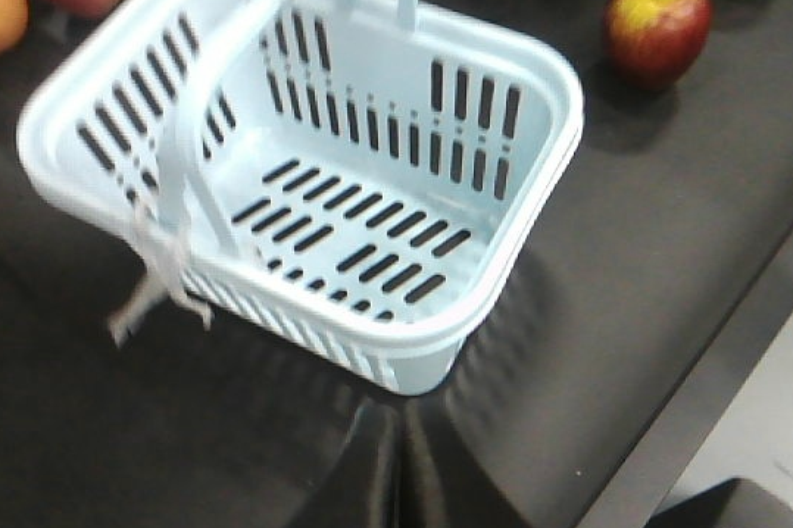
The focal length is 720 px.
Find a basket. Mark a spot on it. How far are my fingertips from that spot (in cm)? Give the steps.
Where the fingertips would meet: pixel (402, 452), depth ≈ 12.0 cm
Basket: pixel (430, 347), depth ≈ 32.6 cm
Forward = object depth - fingertip depth = 32.6 - 12.0 = 20.6 cm
Right of the fingertips ≈ 1.3 cm
Down from the fingertips ≈ 0.4 cm
Distance = sqrt(forward^2 + right^2 + down^2) = sqrt(20.6^2 + 1.3^2 + 0.4^2) = 20.6 cm
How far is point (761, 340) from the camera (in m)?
0.391
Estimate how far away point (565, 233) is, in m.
0.499
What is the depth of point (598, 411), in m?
0.436
